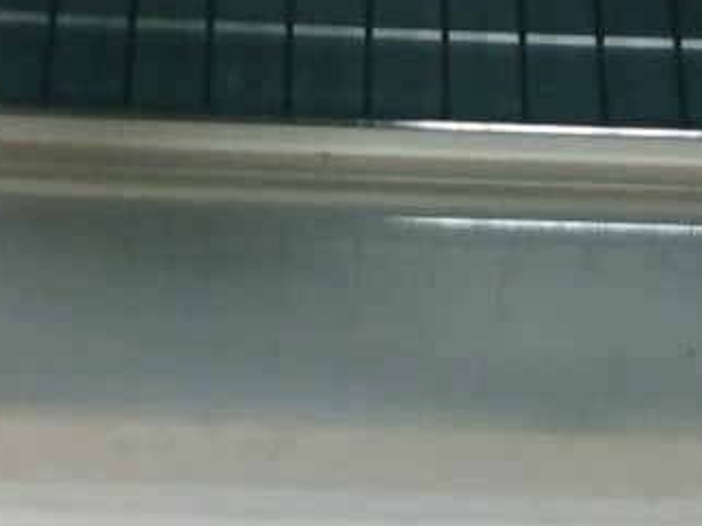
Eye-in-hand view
Operator: How far away does pixel (72, 83) sit from the point where this was shot?
Robot: ~40.8 cm.
Operator: From where this photo was taken, how far away is pixel (133, 148)?
Robot: ~37.1 cm.
Operator: Tell me the distance from the viewpoint to pixel (341, 258).
Robot: ~39.7 cm.
Operator: Depth estimate for pixel (659, 371), please.
Robot: ~39.1 cm.
Operator: Work out how far pixel (5, 146) is from the camera's viewpoint.
Robot: ~37.2 cm.
